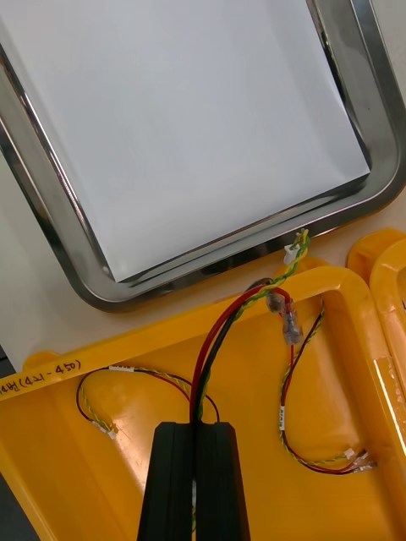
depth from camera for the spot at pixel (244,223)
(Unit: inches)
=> 10.2 in
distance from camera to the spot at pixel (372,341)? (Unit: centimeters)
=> 20.3 cm
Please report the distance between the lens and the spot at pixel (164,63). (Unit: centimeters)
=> 23.9 cm
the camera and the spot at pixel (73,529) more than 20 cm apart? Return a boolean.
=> true
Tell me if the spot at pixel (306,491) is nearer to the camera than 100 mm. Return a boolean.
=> false
